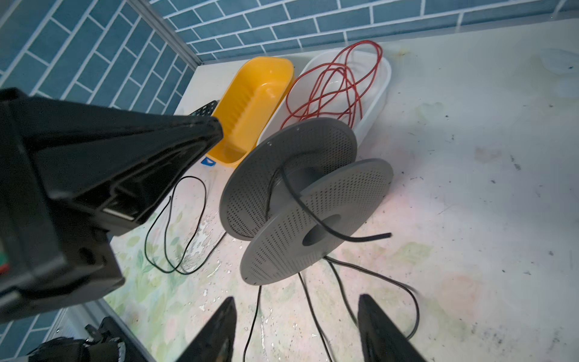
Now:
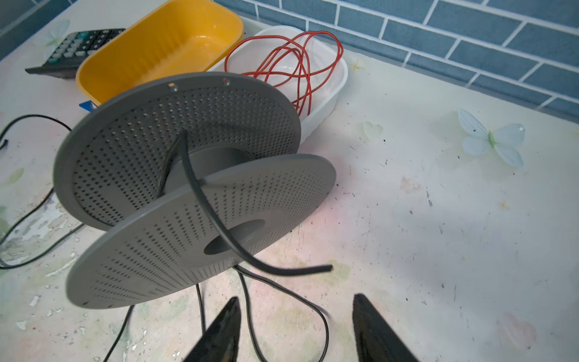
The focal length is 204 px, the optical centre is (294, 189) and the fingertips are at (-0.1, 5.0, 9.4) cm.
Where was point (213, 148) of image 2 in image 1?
[294, 171]
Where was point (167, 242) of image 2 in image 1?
[283, 236]
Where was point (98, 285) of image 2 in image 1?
[252, 265]
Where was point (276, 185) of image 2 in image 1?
[343, 187]
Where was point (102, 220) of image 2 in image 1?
[239, 233]
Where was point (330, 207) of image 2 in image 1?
[399, 194]
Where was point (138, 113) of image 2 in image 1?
[254, 164]
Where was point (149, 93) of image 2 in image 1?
[258, 151]
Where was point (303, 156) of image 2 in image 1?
[361, 162]
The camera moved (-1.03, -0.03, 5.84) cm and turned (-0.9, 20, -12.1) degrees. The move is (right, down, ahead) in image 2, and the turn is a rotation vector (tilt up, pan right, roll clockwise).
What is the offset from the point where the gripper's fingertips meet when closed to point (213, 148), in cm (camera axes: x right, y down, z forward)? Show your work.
Match in image 1: (294, 171)
Lens distortion: small
With the camera's turn undone = (294, 171) rotated by (0.9, -20, 12.1) degrees = (225, 159)
Parallax in x = 225 − 213 = 12 px
Pixels from centre = 225 − 294 = -69 px
Depth = (focal length × move right − pixels from centre × move ahead) / parallax = (204 × (-1.03) − (-69) × 5.84) / 12 = (-210.12 − (-402.96)) / 12 = 192.84 / 12 = 16.1 cm
Right of the camera ≈ -6.4 cm
Down from the camera ≈ -3.0 cm
From the fingertips = (right, down, depth) − fingertips = (-6.4, -3.0, 16.1) − (-0.1, 5.0, 9.4) = (-6.3, -8.0, 6.7) cm
Is that point where the fingertips would close? no
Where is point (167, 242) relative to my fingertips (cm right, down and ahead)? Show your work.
Match in image 1: (283, 236)
Lens distortion: small
With the camera's turn undone = (283, 236) rotated by (0.9, -20, 12.1) degrees = (197, 225)
Parallax in x = 197 − 167 = 30 px
Pixels from centre = 197 − 294 = -97 px
Depth = (focal length × move right − pixels from centre × move ahead) / parallax = (204 × (-1.03) − (-97) × 5.84) / 30 = (-210.12 − (-566.48)) / 30 = 356.36 / 30 = 11.9 cm
Right of the camera ≈ -7.4 cm
Down from the camera ≈ 2.9 cm
From the fingertips = (right, down, depth) − fingertips = (-7.4, 2.9, 11.9) − (-0.1, 5.0, 9.4) = (-7.3, -2.1, 2.5) cm
Is that point where the fingertips would close? no
